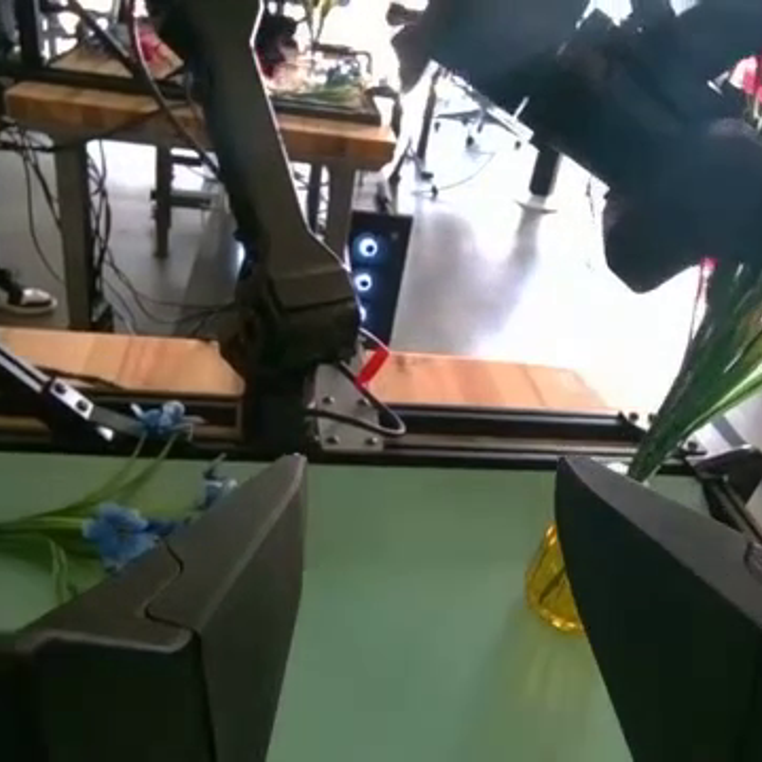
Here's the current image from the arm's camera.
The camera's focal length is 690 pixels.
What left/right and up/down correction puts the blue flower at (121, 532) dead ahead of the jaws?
16.8 cm left, then 17.7 cm down.
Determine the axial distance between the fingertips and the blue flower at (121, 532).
25.6 cm.
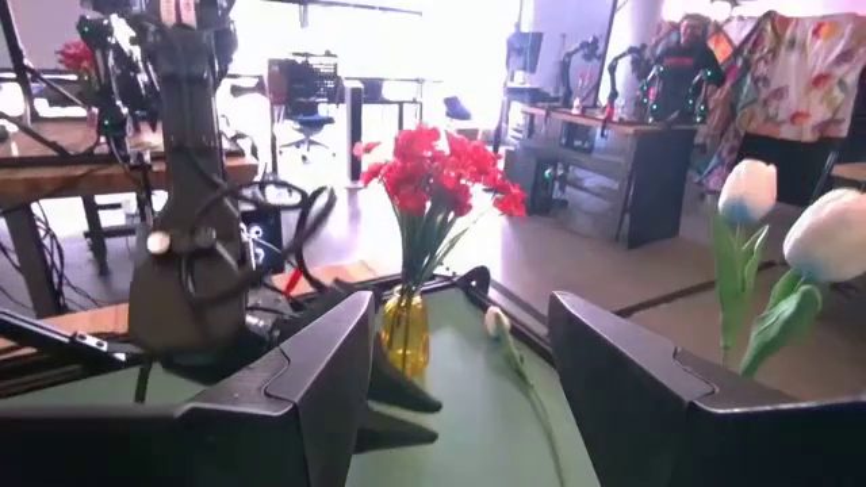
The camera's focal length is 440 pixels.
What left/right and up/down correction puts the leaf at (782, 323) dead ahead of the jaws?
17.4 cm right, then 6.6 cm down.
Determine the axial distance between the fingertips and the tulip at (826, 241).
9.3 cm.
